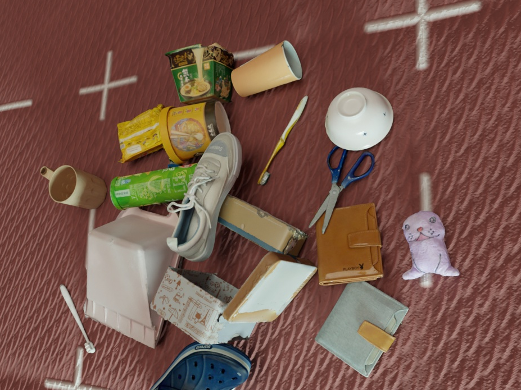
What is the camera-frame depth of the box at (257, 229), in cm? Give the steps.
Opposite edges: (222, 207), (301, 249)
Physical span across the line of sight ≈ 16.3 cm
Span in the image = √((301 - 222)² + (249 - 207)²) = 89 px
Focal length ≈ 520 px
Distance from the camera = focal length · physical span / span in the image = 520 · 16.3 / 89 = 95.2 cm
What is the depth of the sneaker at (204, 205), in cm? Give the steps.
Opposite edges: (228, 132), (185, 258)
Physical span across the line of sight ≈ 23.6 cm
Span in the image = √((228 - 185)² + (258 - 132)²) = 133 px
Distance from the camera = focal length · physical span / span in the image = 520 · 23.6 / 133 = 92.3 cm
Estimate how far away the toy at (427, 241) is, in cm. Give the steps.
Opposite edges: (420, 211), (420, 278)
Physical span across the line of sight ≈ 10.5 cm
Span in the image = 278 - 211 = 67 px
Distance from the camera = focal length · physical span / span in the image = 520 · 10.5 / 67 = 81.5 cm
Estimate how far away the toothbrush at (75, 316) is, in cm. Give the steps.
Opposite edges: (60, 285), (92, 353)
Physical span across the line of sight ≈ 16.8 cm
Span in the image = √((92 - 60)² + (353 - 285)²) = 75 px
Distance from the camera = focal length · physical span / span in the image = 520 · 16.8 / 75 = 116.5 cm
